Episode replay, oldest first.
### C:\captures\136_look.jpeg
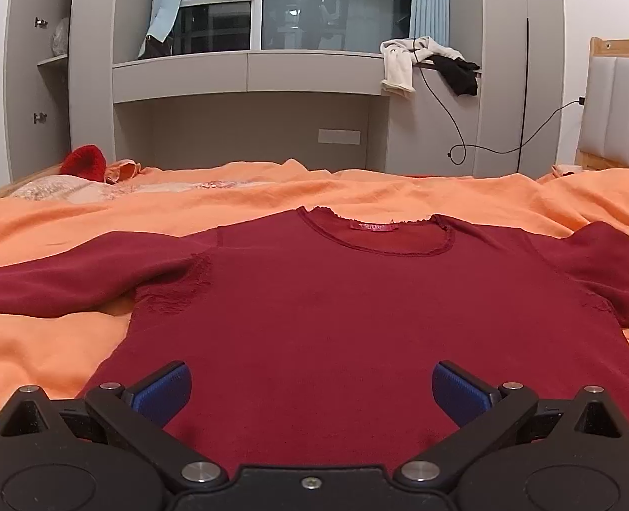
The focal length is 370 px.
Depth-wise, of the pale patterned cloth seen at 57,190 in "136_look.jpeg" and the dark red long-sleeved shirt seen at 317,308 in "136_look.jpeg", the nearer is the dark red long-sleeved shirt.
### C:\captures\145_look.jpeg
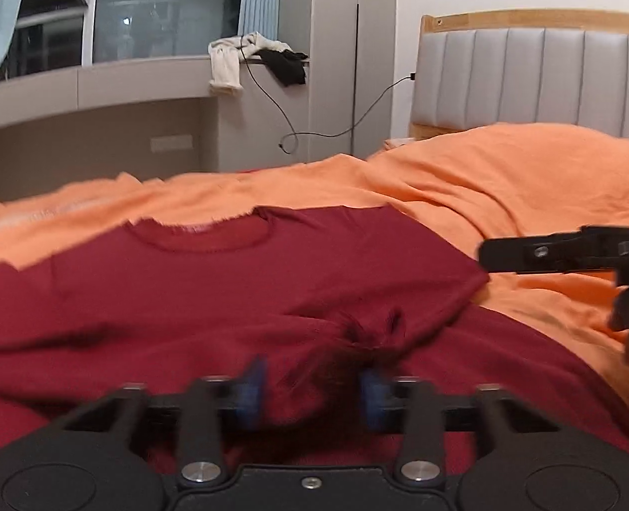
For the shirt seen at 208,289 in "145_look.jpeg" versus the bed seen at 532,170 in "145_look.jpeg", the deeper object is the bed.
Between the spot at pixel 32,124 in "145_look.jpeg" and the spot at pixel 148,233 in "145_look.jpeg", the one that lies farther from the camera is the spot at pixel 32,124 in "145_look.jpeg".
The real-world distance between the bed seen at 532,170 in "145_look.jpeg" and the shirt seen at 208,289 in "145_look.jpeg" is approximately 0.55 m.
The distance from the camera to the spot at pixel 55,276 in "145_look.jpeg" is 0.28 m.
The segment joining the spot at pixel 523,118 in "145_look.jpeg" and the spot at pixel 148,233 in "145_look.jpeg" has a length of 1.23 m.
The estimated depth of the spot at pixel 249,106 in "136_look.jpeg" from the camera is 2.13 m.
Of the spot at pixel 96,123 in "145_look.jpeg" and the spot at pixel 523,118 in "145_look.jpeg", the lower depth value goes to the spot at pixel 523,118 in "145_look.jpeg".
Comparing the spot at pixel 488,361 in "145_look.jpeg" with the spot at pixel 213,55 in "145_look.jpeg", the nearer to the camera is the spot at pixel 488,361 in "145_look.jpeg".
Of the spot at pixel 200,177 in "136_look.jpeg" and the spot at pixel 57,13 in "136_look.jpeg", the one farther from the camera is the spot at pixel 57,13 in "136_look.jpeg".
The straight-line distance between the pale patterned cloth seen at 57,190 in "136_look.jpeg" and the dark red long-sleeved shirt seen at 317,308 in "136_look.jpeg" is 0.84 m.
